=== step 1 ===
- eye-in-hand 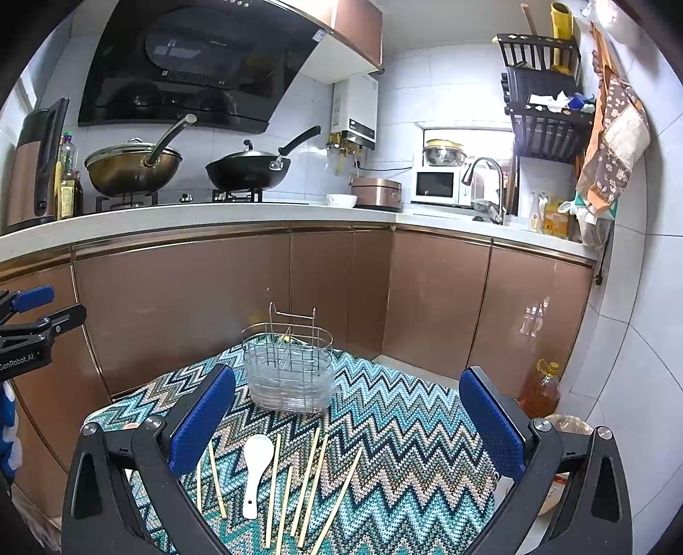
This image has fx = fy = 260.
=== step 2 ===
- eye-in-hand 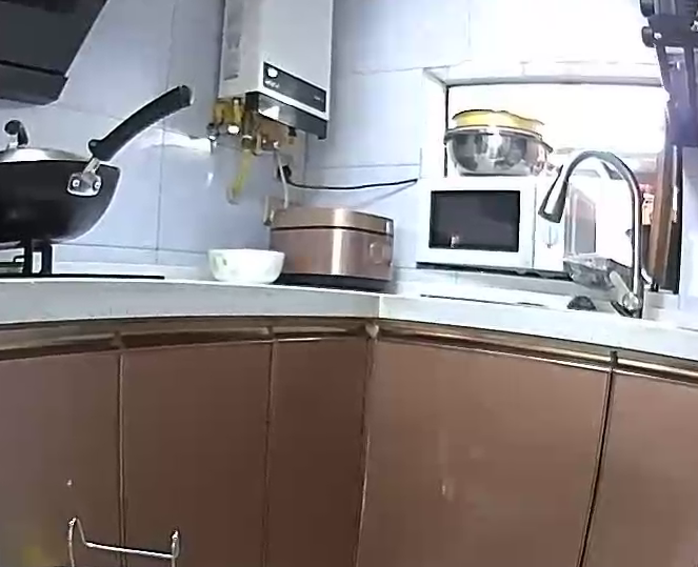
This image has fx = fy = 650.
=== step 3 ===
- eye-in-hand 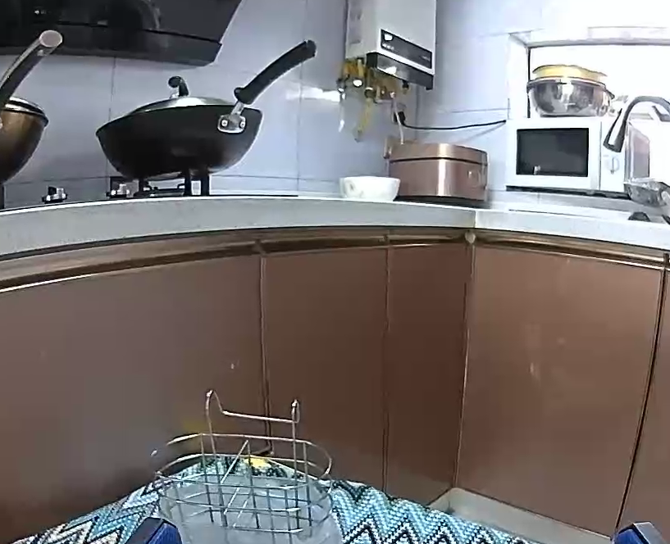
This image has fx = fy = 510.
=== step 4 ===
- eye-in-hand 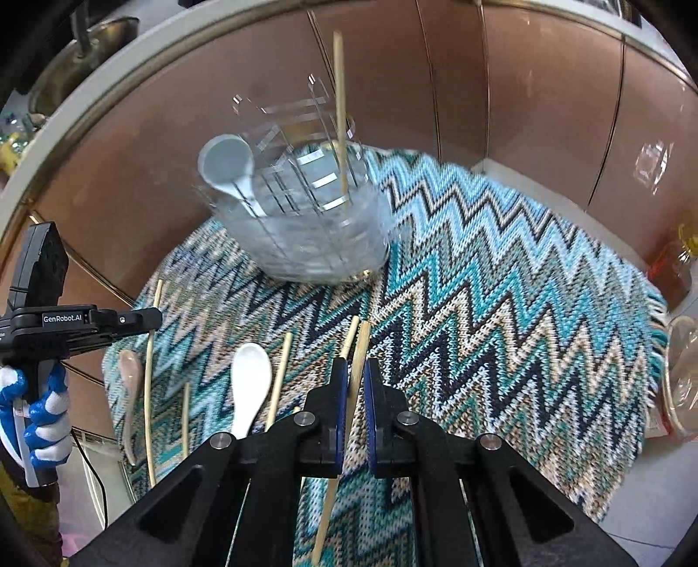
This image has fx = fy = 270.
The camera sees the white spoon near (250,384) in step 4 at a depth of 20.9 cm.
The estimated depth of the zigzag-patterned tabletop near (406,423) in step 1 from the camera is 39.4 cm.
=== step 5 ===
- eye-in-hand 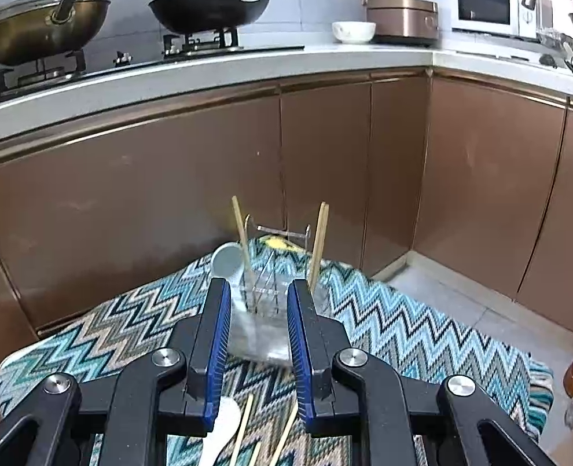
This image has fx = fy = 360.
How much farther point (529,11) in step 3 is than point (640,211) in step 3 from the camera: 24.1 cm.
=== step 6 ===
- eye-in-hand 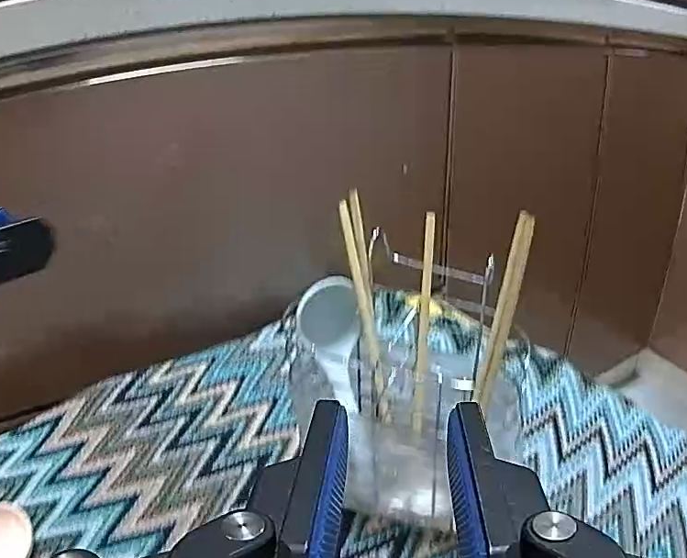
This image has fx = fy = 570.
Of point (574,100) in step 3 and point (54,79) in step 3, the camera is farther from point (574,100) in step 3.
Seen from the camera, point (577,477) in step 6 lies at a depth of 37.8 cm.
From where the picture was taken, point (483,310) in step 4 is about 20.5 cm away.
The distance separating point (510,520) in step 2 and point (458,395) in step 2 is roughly 24.2 cm.
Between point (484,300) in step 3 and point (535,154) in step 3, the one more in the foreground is point (484,300) in step 3.
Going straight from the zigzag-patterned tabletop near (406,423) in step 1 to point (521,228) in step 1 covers 139.4 cm.
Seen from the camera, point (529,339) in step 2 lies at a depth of 108.5 cm.
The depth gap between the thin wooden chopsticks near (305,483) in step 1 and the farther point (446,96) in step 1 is 105.9 cm.
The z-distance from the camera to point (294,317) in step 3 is 77.8 cm.
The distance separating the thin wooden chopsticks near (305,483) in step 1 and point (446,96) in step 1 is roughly 201.9 cm.
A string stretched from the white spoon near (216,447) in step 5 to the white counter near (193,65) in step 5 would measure 53.6 cm.
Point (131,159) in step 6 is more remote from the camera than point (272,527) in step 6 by 39.1 cm.
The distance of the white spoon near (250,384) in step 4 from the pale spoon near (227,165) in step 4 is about 19.3 cm.
